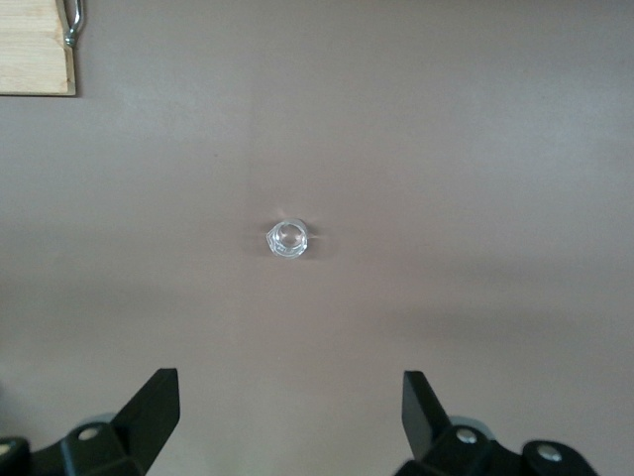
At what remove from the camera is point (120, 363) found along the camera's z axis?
23.23 inches

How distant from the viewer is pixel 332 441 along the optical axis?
1.987 ft

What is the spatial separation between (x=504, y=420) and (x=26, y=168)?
0.803 meters

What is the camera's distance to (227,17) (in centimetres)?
49.4

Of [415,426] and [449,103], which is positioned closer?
[415,426]

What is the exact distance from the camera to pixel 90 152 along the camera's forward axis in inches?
20.91

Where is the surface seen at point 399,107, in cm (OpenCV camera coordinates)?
(10.7, -17.6, 51.0)

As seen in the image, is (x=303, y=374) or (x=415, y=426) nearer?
(x=415, y=426)

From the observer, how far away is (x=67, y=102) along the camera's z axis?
1.703 feet

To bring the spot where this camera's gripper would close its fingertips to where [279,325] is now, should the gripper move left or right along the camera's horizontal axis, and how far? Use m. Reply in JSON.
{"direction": "left", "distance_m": 0.048}

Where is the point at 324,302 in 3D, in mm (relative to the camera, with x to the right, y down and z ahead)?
(7, 93, 563)

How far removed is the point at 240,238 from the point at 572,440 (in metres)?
0.601

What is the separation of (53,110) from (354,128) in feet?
1.354

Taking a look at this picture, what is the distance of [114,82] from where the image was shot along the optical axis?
51.3 centimetres

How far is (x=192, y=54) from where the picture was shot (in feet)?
1.653

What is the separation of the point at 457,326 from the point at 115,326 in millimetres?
514

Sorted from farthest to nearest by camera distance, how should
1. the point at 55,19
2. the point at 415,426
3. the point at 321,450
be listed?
the point at 321,450, the point at 55,19, the point at 415,426

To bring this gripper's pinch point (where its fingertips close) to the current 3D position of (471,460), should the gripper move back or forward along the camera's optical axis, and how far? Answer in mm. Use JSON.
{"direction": "back", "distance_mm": 68}

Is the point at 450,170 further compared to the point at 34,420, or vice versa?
the point at 34,420

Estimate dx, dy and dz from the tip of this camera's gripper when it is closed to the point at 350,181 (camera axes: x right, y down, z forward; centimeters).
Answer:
(5.3, -13.9, 36.6)

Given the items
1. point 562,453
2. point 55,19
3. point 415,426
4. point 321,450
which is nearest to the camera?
point 562,453

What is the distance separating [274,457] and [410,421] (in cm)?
55.9

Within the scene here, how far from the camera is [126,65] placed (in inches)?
20.02

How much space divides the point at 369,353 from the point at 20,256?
1.765 ft

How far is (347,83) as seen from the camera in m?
0.506

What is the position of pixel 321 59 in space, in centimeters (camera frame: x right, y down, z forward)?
(0.2, -23.7, 50.1)

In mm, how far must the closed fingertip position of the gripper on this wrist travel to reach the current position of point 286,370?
445
